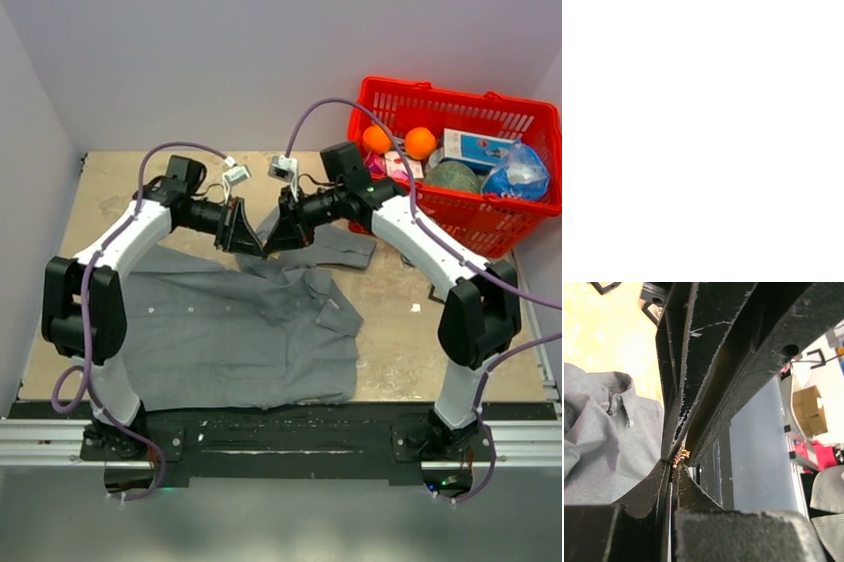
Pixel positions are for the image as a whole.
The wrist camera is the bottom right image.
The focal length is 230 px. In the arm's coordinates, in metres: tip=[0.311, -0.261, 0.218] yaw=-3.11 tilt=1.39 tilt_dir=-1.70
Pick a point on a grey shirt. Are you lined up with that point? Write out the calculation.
Grey shirt: pixel (572, 446)
Where the gripper would land, going straight down: (604, 485)
Offset right in the image: about -0.035 m
Offset up in the image: about 0.030 m
Image right, in the arm's axes = (cos(yaw), sin(yaw)) = (cos(-3.11), sin(-3.11)) = (-1.000, -0.032)
Image up, in the arm's axes = (-sin(yaw), cos(yaw)) = (0.032, -1.000)
Move = offset right * image right + offset up * image up = -0.035 * (-1.000, -0.032) + 0.030 * (0.032, -1.000) = (0.036, -0.029) m
Goal = tip + move = (0.311, -0.261) + (0.036, -0.029) = (0.347, -0.290) m
Length of the move = sqrt(0.036^2 + (-0.029)^2) = 0.046 m
Lined up (within 0.02 m)? 0.046 >= 0.02, so no
